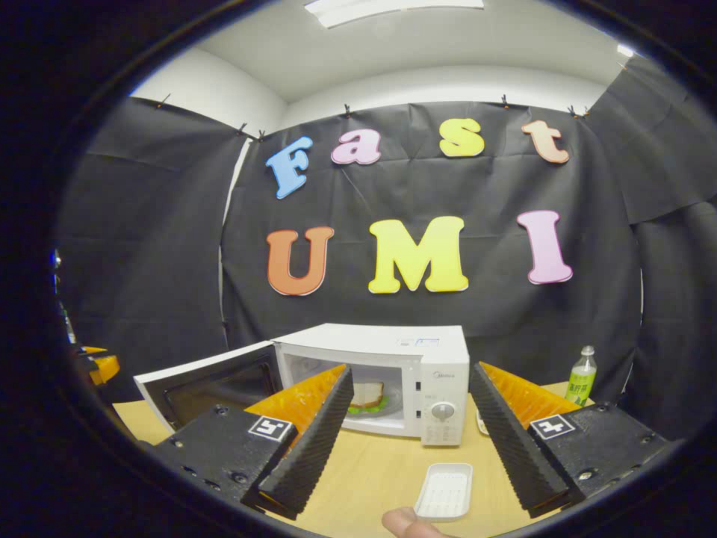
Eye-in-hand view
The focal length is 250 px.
Q1. Looking at this photo, is the spot at [529, 359] farther from the camera than the sandwich at [366, 394]?
(1) No
(2) Yes
A1. 2

Q2. What is the distance between the camera and the spot at [423, 204]?
(1) 478 millimetres
(2) 860 millimetres
A2. 2

Q3. between the spot at [388, 424] and the spot at [423, 187] which is further from camera
(1) the spot at [423, 187]
(2) the spot at [388, 424]
A3. 1

Q4. Now find how far the spot at [388, 424] is from the spot at [278, 388].
(1) 626 millimetres
(2) 405 millimetres
(3) 262 millimetres
A4. 3

